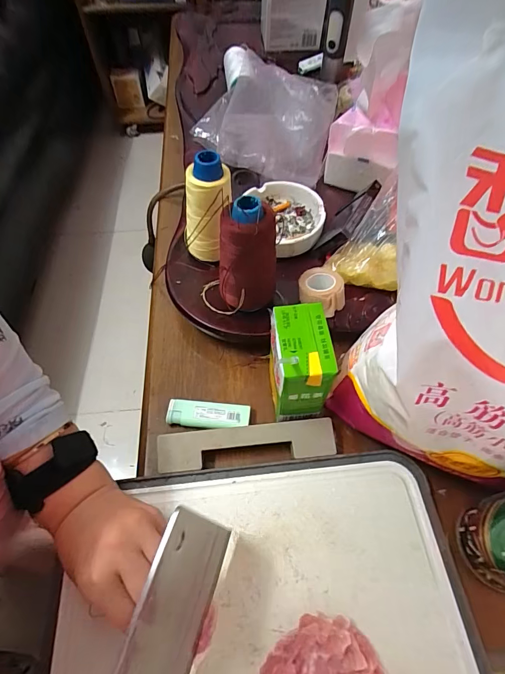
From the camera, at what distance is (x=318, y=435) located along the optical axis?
339 mm

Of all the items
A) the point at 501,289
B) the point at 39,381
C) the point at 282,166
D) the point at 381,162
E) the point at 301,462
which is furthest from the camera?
the point at 282,166

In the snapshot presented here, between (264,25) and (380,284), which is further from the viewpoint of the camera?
(264,25)

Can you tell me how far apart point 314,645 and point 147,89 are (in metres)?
1.53

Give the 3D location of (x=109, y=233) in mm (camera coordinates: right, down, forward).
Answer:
(-450, -324, 1188)

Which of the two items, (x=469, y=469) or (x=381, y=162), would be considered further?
(x=381, y=162)

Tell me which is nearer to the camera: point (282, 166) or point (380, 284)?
point (380, 284)

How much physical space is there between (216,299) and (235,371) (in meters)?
0.08

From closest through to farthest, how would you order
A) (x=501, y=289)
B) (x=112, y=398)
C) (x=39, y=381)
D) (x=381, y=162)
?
(x=501, y=289) → (x=39, y=381) → (x=381, y=162) → (x=112, y=398)

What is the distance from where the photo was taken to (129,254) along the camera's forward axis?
4.290ft

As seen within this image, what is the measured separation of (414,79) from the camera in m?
0.16

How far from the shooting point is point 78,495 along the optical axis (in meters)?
0.28

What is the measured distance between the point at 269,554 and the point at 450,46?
0.33 meters

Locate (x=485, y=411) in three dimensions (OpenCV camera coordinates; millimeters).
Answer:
(132, 42, 215)

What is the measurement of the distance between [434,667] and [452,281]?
260 millimetres

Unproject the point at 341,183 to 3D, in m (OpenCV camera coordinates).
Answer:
(0.113, -0.195, 0.481)

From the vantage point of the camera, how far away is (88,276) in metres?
1.25

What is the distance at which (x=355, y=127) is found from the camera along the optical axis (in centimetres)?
42.0

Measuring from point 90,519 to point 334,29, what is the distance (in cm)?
64.8

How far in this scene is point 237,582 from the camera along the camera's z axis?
28.3 cm

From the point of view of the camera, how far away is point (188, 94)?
589mm

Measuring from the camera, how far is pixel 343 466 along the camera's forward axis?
0.33m

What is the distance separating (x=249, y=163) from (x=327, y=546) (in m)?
0.44
